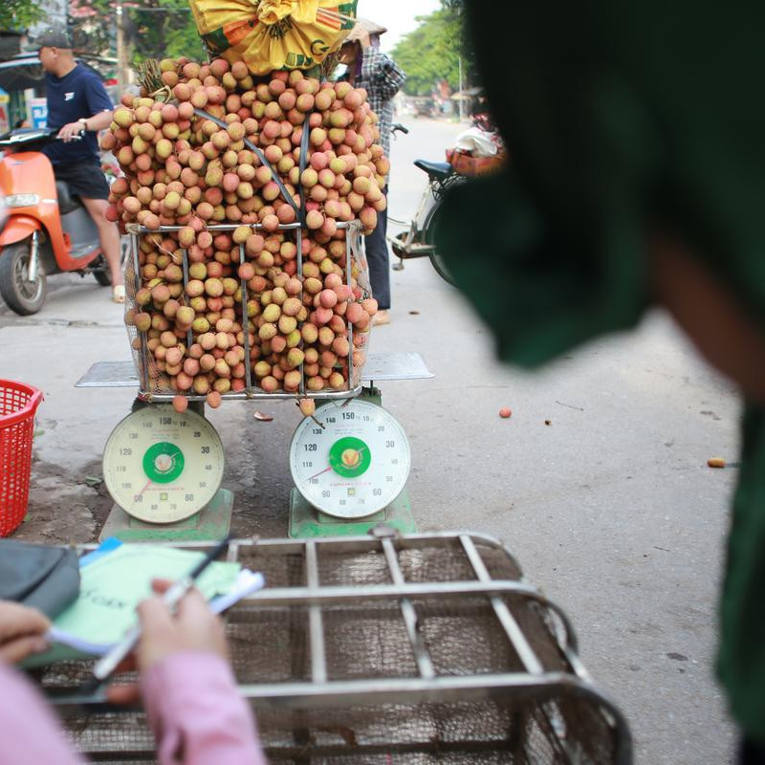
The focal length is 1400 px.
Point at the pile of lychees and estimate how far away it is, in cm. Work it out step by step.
Location: (256, 203)
Opposite edges: (232, 65), (263, 389)
Span in pixels = sqrt((263 - 232)^2 + (389 - 65)^2) = 325 px
Physical span: about 53.1 cm
Depth = focal length * physical span / span in pixels = 1400 * 53.1 / 325 = 228.7 cm
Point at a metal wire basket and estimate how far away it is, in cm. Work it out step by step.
Location: (163, 381)
Opposite edges: (128, 326), (369, 296)
Span in pixels = sqrt((369 - 128)^2 + (326 - 296)^2) = 243 px
Physical span: about 40.7 cm
Depth = focal length * physical span / span in pixels = 1400 * 40.7 / 243 = 234.5 cm
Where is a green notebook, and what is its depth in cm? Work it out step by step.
Location: (123, 598)
Opposite edges: (22, 665), (238, 563)
Span in pixels = sqrt((238 - 22)^2 + (665 - 563)^2) = 239 px
Physical span: about 25.6 cm
Depth = focal length * physical span / span in pixels = 1400 * 25.6 / 239 = 150.0 cm
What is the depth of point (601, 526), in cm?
250.4
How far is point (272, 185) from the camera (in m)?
2.24
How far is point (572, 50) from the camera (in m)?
1.09
